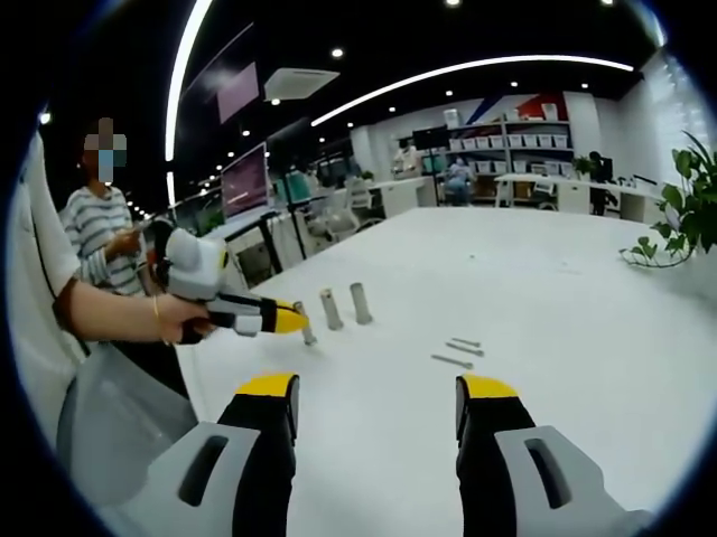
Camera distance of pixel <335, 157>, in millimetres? 5906 millimetres
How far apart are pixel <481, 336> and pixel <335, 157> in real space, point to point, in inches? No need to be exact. 260 inches
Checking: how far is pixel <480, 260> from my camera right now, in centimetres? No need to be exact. 50 centimetres
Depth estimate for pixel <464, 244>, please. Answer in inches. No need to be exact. 24 inches
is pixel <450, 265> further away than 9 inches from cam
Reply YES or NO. YES
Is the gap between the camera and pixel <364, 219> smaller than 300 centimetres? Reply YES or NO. NO
